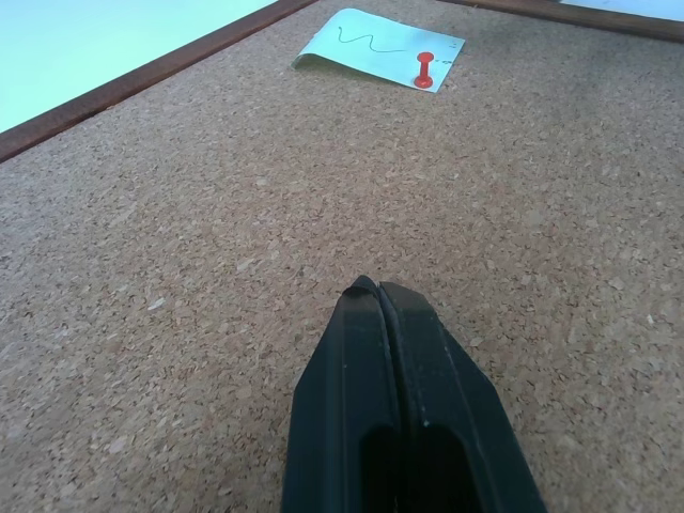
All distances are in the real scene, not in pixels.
The distance of pixel column 253, row 28 from pixel column 34, row 210 is about 15.3 centimetres.
The depth of pixel column 626, row 223 is 12.0 centimetres.
Pixel column 656, row 346 and pixel column 10, row 438 are 14.6 centimetres apart.
The depth of pixel column 34, row 210 is 14.1 centimetres.
In the comparison between pixel column 253, row 28 and pixel column 10, row 438, the closer to the camera is pixel column 10, row 438.
From where the picture was taken, pixel column 656, row 346 is about 9.5 centimetres away.
